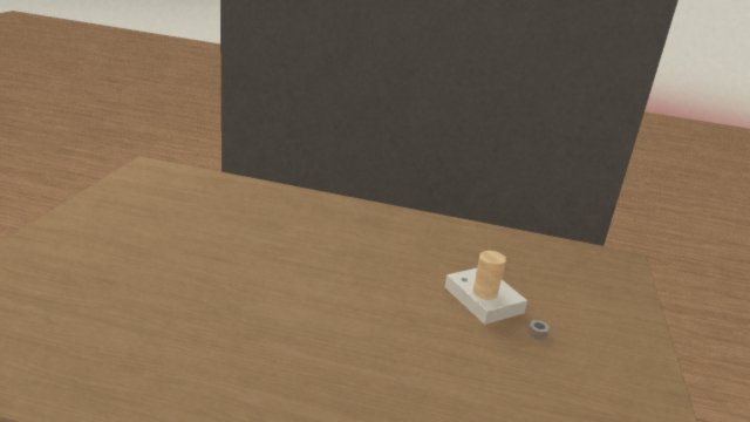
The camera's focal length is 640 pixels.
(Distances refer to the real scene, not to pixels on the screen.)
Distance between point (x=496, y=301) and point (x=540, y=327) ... 54 mm
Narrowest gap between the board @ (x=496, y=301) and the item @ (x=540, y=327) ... 23 mm
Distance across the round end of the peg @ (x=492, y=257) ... 28 mm
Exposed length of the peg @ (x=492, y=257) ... 46 mm
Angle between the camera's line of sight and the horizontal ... 27 degrees
